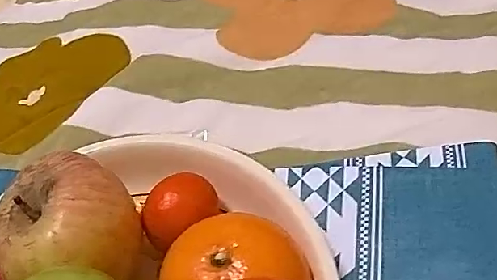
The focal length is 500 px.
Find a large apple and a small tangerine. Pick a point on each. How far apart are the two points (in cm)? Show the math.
Large apple: pixel (68, 222), depth ~ 18.6 cm
Small tangerine: pixel (181, 210), depth ~ 21.6 cm
Offset across the image ~ 4.2 cm
Depth offset = 21.6 - 18.6 = 3.0 cm
Distance = sqrt(offset across the image**2 + depth offset**2) = sqrt(4.2**2 + 3.0**2) = 5.2 cm
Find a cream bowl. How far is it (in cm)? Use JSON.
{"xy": [302, 218], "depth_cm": 20.8}
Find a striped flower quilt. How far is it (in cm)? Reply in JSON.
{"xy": [294, 40], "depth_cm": 62.2}
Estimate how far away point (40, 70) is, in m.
0.68
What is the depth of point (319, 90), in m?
0.57
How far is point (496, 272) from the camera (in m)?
0.21
